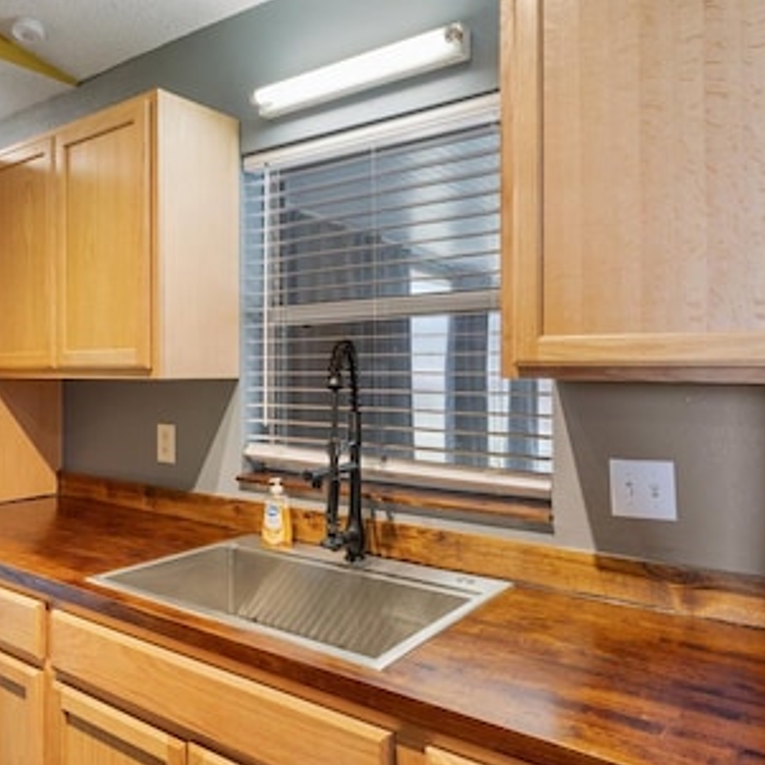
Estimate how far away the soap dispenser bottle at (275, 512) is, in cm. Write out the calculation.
Edge pixels: (277, 476), (277, 547)
Actual span ≈ 17.8 cm
Span in the image = 547 - 476 = 71 px
Focal length ≈ 810 px
Distance = focal length · actual span / span in the image = 810 · 17.8 / 71 = 203.1 cm
